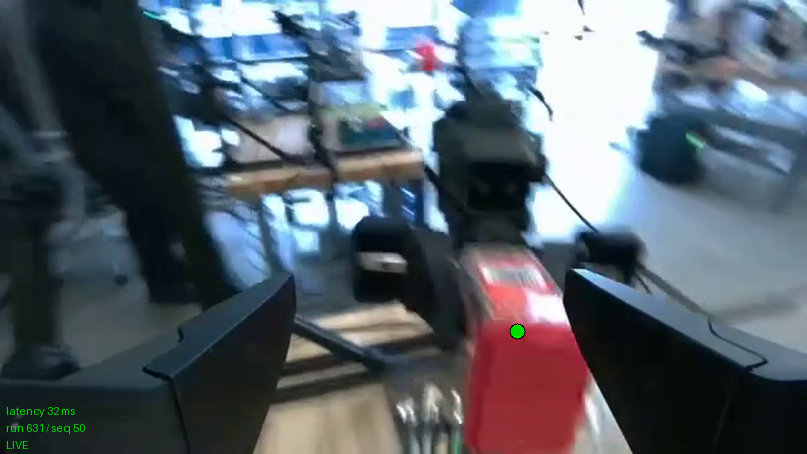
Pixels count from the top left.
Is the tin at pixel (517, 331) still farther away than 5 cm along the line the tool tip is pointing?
No.
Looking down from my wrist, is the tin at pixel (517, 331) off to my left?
No.
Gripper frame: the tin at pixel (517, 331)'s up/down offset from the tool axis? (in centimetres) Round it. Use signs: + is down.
4
